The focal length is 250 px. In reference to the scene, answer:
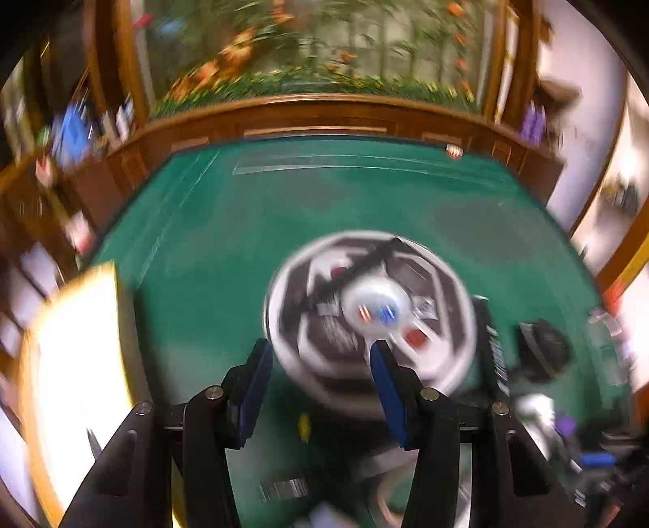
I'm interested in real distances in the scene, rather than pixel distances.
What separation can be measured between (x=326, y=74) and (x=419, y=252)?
1.09 meters

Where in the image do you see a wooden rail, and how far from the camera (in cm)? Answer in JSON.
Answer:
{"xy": [325, 109], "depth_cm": 93.7}

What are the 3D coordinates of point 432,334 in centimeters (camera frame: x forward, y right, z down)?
(20.2, 9.9, 4.9)

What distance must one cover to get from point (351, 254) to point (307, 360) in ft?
0.40

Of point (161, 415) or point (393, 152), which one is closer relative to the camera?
point (161, 415)

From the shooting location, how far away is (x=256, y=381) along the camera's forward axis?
0.296 ft

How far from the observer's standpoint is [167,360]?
0.608 feet

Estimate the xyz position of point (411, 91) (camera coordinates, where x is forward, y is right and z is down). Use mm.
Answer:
(888, 442, -910)

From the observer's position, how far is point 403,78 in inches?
33.76

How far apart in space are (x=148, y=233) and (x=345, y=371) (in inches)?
12.79

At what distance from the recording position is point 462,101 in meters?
0.87

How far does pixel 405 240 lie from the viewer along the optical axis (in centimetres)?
27.6

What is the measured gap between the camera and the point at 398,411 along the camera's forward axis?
8.5cm

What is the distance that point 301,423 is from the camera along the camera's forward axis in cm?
15.9

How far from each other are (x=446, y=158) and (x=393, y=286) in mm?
392

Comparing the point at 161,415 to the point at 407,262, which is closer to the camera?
the point at 161,415

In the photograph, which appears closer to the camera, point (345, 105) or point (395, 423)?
point (395, 423)

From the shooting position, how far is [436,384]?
0.17 metres
